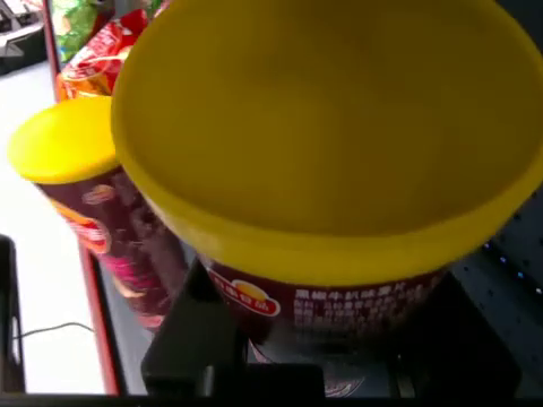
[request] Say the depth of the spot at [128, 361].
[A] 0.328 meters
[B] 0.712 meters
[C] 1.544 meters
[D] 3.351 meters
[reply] [A]
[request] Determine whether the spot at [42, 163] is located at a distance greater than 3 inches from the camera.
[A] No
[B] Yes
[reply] [B]
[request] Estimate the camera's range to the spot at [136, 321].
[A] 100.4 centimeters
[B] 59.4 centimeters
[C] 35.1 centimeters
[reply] [C]
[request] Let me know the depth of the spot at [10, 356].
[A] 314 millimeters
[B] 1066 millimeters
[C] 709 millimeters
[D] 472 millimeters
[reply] [D]
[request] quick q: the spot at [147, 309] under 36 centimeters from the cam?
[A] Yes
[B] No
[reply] [A]
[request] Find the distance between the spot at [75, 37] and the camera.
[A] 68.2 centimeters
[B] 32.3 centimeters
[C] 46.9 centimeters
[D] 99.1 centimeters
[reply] [A]
